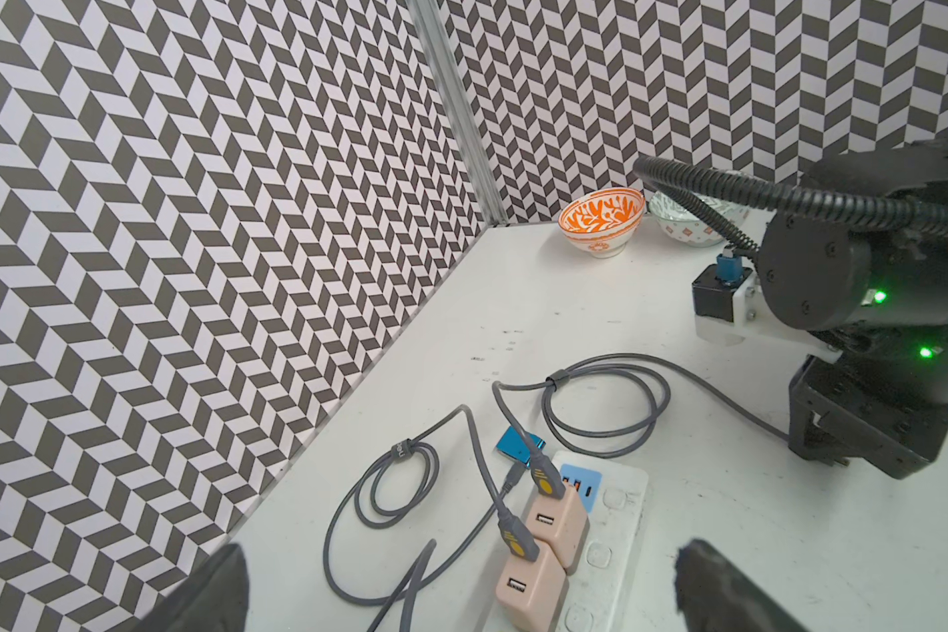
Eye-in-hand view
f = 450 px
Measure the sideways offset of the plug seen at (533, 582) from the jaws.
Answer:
Roughly 5.7 cm to the right.
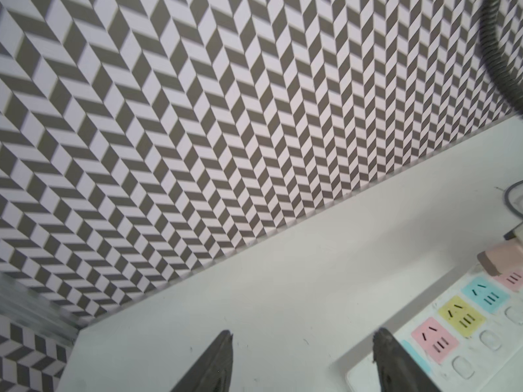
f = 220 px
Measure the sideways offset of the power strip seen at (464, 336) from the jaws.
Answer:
Roughly 19.7 cm to the right.
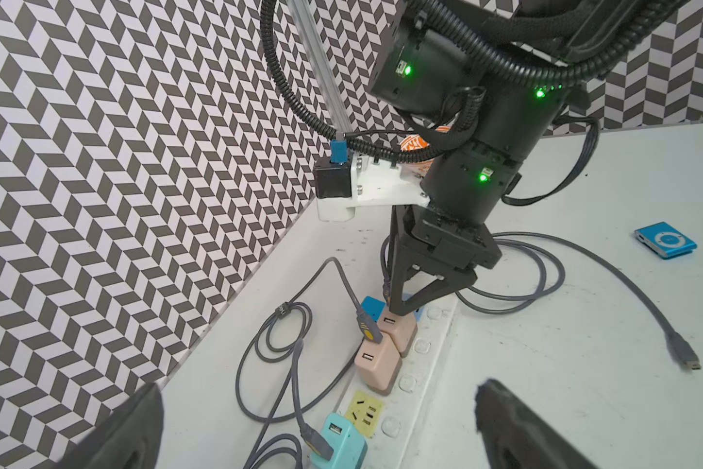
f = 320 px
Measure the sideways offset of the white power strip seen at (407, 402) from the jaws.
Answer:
Roughly 10.1 cm to the right.
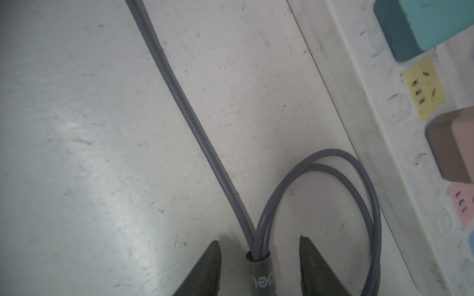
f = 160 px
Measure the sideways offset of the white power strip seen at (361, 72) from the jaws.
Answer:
Roughly 6.5 cm to the right.
